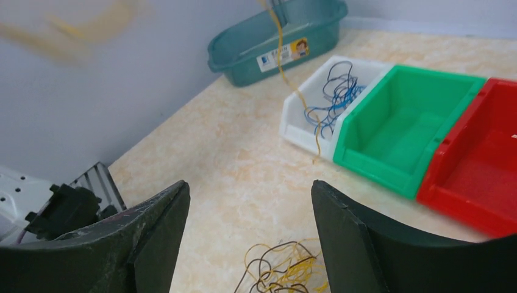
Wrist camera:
- In a vertically flipped version of this photo, is the shallow white plastic bin located at (370, 70) on the right or left?
- Right
- Does the part of the red plastic bin located at (467, 189) lie within pixel columns 0 to width / 2?
- No
